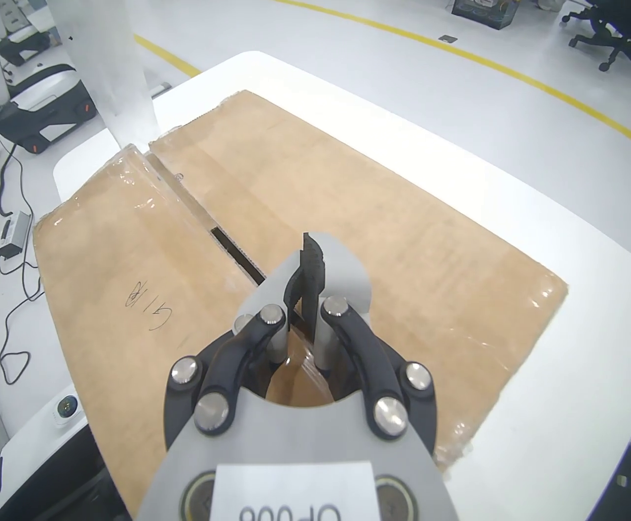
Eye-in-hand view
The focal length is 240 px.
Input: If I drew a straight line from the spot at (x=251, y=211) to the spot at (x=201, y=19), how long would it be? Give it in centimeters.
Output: 325.8 cm
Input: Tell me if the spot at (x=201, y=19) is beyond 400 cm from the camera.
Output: No
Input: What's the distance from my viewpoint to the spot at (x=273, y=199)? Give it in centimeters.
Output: 17.4 cm
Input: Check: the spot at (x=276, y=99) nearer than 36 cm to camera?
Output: No
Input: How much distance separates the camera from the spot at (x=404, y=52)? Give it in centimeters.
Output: 158.8 cm
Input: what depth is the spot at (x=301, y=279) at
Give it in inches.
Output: 4.4 in
